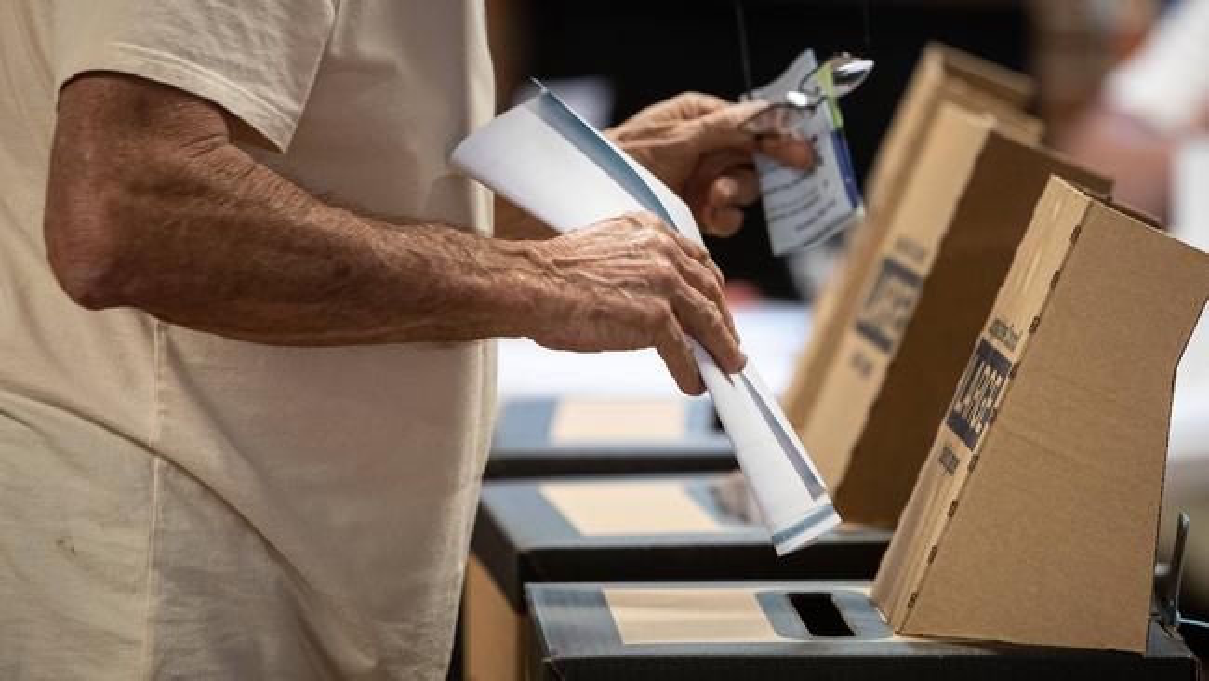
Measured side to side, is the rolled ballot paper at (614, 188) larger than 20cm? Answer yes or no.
No
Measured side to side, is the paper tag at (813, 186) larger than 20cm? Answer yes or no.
No
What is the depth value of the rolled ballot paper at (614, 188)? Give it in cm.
183.2cm
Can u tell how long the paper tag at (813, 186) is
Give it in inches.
5.1in
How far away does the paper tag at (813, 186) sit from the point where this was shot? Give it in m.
2.051m
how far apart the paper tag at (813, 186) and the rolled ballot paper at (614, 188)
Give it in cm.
25.6cm
